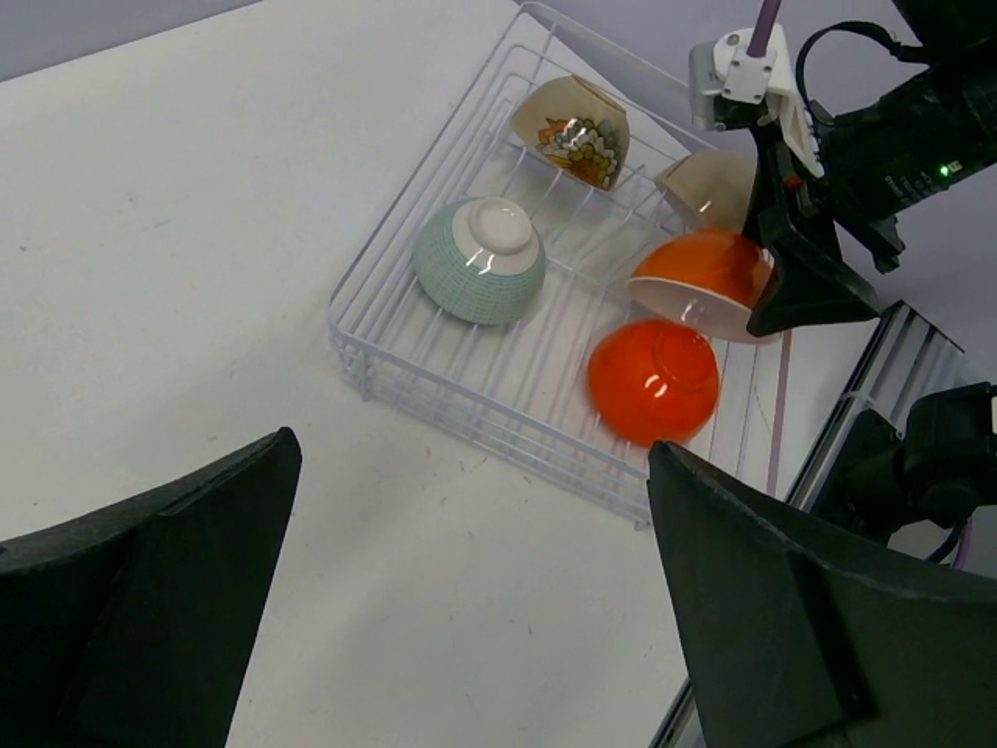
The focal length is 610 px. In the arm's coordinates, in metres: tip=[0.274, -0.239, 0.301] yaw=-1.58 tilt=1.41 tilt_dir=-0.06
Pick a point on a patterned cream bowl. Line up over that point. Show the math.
Patterned cream bowl: pixel (569, 117)
Going straight down, the gripper lands at: (354, 618)
Error right in the picture ≈ 0.115 m
Error up in the picture ≈ 0.380 m
Picture right, in the arm's axes = (cos(yaw), sin(yaw)) = (cos(-1.58), sin(-1.58)) = (-0.009, -1.000)
Picture up, in the arm's axes = (-sin(yaw), cos(yaw)) = (1.000, -0.009)
Move = error right × picture right + error up × picture up = 0.115 × (-0.009, -1.000) + 0.380 × (1.000, -0.009) = (0.379, -0.118) m
New position = tip + move = (0.274, -0.239) + (0.379, -0.118) = (0.653, -0.357) m
Length of the move = √(0.379² + (-0.118)²) = 0.397 m
Lined up before moving (within 0.02 m)? 0.397 ≥ 0.02, so no
